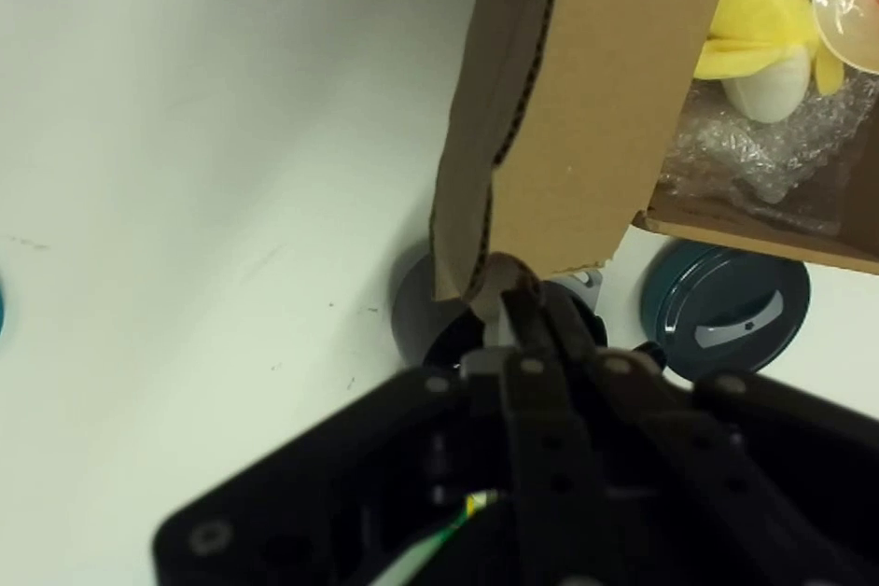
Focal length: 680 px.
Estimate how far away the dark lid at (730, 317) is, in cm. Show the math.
Physical size: about 11.5 cm
Endpoints: (640, 302), (799, 330)
Size in pixels = sqrt((799 - 640)^2 + (330 - 302)^2) = 161 px
Depth = focal length * physical size / size in pixels = 680 * 11.5 / 161 = 48.6 cm
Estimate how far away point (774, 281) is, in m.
0.463
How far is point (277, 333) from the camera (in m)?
0.452
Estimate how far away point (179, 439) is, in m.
0.469
